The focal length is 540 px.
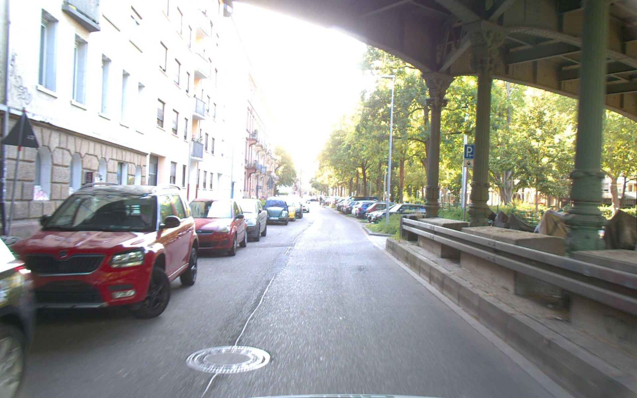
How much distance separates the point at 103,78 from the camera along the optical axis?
1930 cm

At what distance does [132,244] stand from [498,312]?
4446 mm

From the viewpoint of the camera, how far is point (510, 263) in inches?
274

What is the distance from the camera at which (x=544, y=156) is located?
31113mm

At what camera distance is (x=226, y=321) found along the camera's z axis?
22.0 feet

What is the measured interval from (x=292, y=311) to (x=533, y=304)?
10.1 feet

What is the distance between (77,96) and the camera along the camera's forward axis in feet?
56.0

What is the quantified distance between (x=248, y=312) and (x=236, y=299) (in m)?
0.93

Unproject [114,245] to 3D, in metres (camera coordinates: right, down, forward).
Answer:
(-2.47, 0.56, 6.31)

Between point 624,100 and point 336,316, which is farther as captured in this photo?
point 624,100

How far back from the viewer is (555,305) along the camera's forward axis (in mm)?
6369

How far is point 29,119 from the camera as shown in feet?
43.2

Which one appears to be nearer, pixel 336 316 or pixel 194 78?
pixel 336 316

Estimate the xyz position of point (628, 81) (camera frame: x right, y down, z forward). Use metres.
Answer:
(10.82, -3.87, 19.03)

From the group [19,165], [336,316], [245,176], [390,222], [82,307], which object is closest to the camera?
[82,307]

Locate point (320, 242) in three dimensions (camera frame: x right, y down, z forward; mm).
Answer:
(-126, 1621, 19412)

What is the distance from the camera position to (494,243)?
299 inches

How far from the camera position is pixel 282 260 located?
13546 mm

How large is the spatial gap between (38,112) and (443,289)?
37.0 ft

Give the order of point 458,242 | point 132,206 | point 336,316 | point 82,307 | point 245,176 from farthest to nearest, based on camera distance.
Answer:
point 245,176 > point 458,242 > point 132,206 > point 336,316 > point 82,307

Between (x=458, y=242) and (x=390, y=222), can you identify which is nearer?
(x=458, y=242)

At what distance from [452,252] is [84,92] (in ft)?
41.5

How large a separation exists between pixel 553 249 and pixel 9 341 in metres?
6.08
